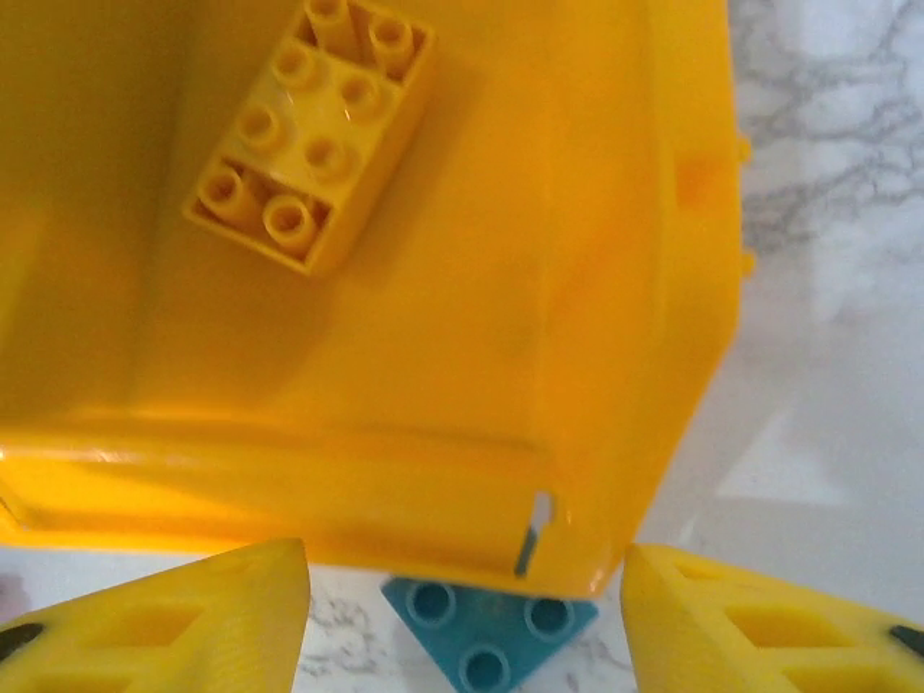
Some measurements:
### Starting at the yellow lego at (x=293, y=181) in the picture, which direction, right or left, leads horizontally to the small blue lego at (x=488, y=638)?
right

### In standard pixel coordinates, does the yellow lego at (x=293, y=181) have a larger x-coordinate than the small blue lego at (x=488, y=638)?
no

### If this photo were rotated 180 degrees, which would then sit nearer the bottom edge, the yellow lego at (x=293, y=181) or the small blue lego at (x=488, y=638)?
the yellow lego

